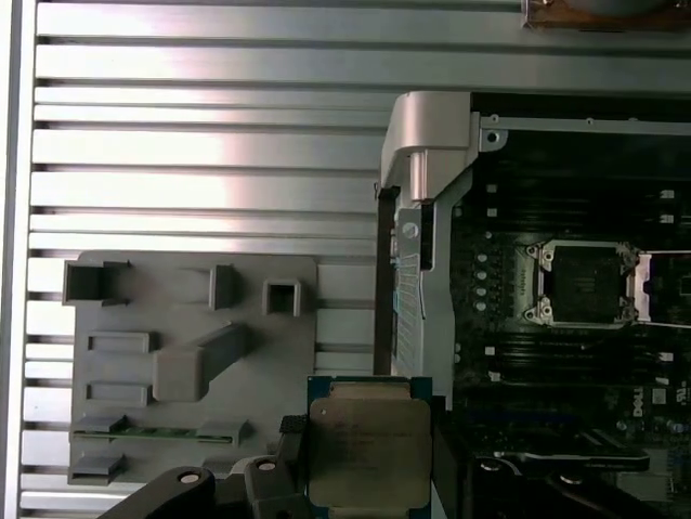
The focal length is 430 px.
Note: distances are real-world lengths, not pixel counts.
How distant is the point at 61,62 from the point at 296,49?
22.2 cm

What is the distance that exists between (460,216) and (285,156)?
0.547ft

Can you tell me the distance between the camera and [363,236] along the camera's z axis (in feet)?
1.292

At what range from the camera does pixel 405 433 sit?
149 millimetres

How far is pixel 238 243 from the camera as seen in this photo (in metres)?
0.394

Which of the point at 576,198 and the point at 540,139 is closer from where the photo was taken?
the point at 540,139

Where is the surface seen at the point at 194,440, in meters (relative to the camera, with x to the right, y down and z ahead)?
(-0.128, 0.153, 0.360)

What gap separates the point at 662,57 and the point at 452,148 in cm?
32.3

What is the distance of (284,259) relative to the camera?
0.388 metres

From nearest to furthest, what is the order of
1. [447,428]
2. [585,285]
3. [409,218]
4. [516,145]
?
1. [447,428]
2. [409,218]
3. [516,145]
4. [585,285]

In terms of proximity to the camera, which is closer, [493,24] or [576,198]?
[576,198]

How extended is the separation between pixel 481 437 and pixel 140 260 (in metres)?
0.326

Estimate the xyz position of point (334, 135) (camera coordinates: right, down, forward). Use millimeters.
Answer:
(-10, -114, 397)

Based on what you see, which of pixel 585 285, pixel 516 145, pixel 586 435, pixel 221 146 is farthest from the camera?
pixel 221 146

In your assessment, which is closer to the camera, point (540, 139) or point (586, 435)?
point (540, 139)

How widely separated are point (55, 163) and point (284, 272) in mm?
239

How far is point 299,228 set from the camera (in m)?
0.394

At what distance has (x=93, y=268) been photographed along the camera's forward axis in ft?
1.232

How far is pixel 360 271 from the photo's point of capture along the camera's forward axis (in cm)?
39.3

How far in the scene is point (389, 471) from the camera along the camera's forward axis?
14.9 centimetres

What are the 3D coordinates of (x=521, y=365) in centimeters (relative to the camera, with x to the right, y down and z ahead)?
(15.1, 9.1, 36.7)

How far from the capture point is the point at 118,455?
37.9 cm

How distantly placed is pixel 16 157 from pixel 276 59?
0.262 meters
